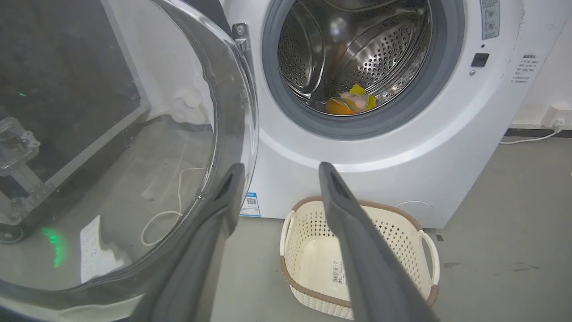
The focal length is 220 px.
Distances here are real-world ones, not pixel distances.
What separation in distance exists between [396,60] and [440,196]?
40.4 centimetres

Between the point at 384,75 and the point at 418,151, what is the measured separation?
321mm

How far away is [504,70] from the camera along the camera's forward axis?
0.343m

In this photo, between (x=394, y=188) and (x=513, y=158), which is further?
(x=513, y=158)

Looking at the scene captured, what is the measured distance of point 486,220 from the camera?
64.6cm

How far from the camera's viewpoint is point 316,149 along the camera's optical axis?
0.511 m

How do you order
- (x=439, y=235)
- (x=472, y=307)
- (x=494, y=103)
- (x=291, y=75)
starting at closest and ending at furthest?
(x=494, y=103) < (x=472, y=307) < (x=439, y=235) < (x=291, y=75)

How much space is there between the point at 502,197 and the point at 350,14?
0.783 m

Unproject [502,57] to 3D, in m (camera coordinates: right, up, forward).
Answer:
(0.360, 0.164, 0.338)

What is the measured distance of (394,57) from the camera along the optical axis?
64.1cm

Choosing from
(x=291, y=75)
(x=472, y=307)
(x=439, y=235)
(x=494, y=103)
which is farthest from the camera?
(x=291, y=75)

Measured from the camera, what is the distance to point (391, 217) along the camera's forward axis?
1.746 feet

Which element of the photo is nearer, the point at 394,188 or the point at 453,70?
the point at 453,70

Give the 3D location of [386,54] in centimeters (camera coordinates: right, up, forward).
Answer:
(31.0, 31.0, 65.6)

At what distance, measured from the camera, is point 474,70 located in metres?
0.364

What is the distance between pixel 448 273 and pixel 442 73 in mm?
494

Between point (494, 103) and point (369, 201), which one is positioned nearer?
point (494, 103)

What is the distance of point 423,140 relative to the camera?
457mm

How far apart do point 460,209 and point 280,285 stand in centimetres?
61.1

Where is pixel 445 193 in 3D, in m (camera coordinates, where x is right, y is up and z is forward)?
(0.390, -0.090, 0.519)

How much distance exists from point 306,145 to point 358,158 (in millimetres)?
124

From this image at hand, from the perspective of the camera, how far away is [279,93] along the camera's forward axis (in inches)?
17.26

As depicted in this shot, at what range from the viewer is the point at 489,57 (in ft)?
1.139
